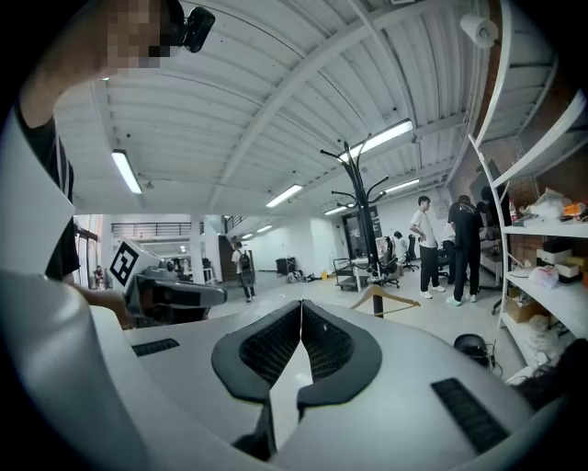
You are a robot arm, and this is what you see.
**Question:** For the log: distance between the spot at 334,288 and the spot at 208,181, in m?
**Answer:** 3.96 m

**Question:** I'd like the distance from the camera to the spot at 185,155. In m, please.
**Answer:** 1.65 m

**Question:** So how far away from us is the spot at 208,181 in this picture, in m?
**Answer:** 2.44 m

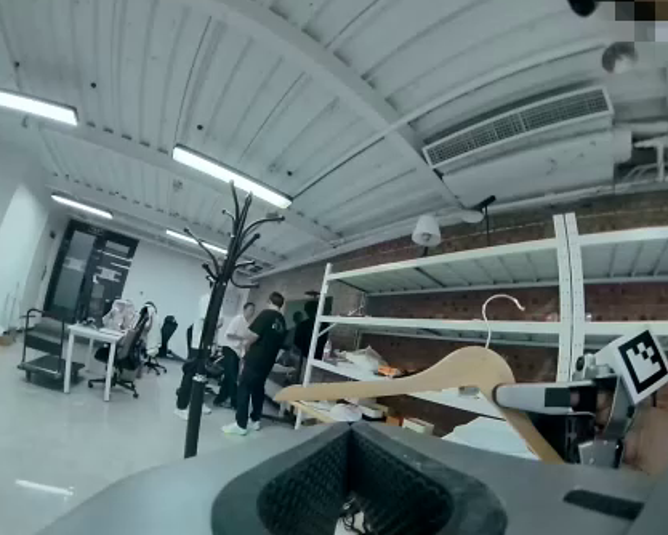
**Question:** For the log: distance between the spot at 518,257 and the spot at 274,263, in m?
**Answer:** 4.69 m

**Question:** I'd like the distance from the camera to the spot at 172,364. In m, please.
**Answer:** 4.48 m

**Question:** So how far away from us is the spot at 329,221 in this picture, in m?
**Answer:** 3.51 m

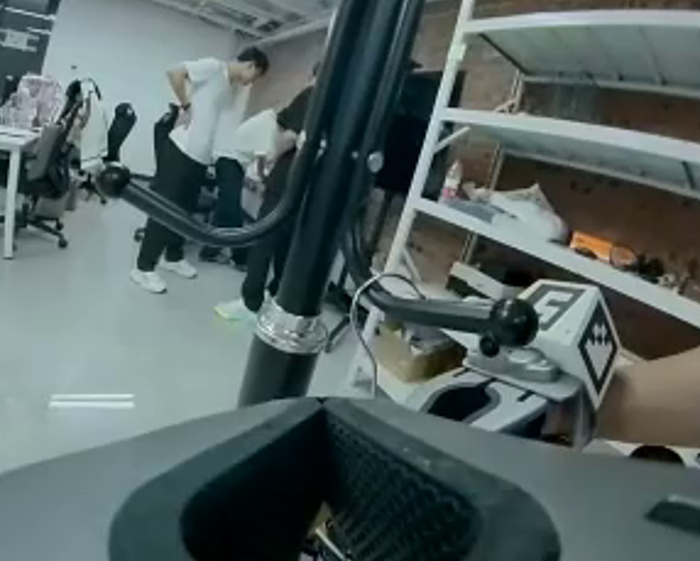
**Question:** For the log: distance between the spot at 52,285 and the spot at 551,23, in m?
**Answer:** 2.75 m

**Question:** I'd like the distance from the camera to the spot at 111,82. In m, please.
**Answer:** 3.81 m

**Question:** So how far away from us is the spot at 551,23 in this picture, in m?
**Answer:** 1.13 m

